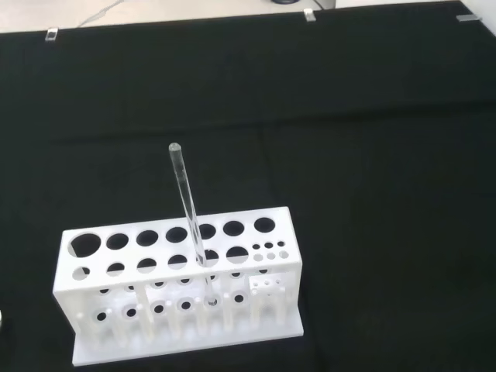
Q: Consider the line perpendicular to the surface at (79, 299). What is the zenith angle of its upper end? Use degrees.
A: 88 degrees
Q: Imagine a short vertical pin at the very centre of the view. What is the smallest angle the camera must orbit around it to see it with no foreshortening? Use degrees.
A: 47 degrees
